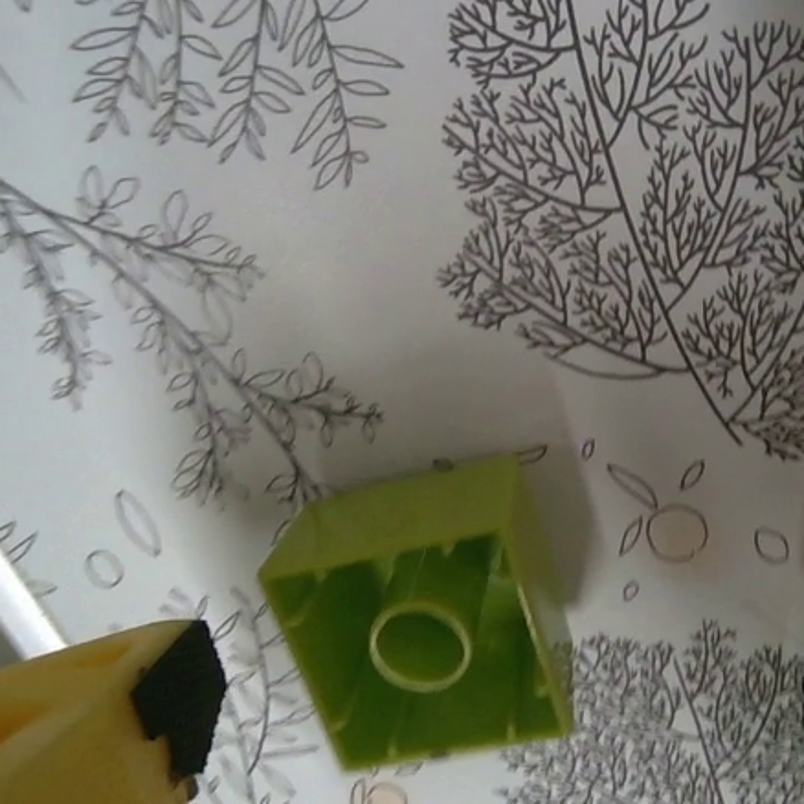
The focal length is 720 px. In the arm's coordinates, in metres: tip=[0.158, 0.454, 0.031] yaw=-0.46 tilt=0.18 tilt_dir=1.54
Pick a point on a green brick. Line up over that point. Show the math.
Green brick: at (413, 590)
Going straight down, the gripper lands at: (515, 650)
Error right in the picture ≈ -0.013 m
Error up in the picture ≈ 0.010 m
Picture right, in the arm's axes = (cos(yaw), sin(yaw)) = (cos(-0.46), sin(-0.46)) = (0.896, -0.444)
Picture up, in the arm's axes = (-sin(yaw), cos(yaw)) = (0.444, 0.896)
Move = error right × picture right + error up × picture up = -0.013 × (0.896, -0.444) + 0.010 × (0.444, 0.896) = (-0.007, 0.015) m
New position = tip + move = (0.158, 0.454) + (-0.007, 0.015) = (0.151, 0.469) m
Distance to move = √((-0.007)² + 0.015²) = 0.017 m
Lined up to begin with (within 0.02 m)? 0.017 < 0.02, so yes
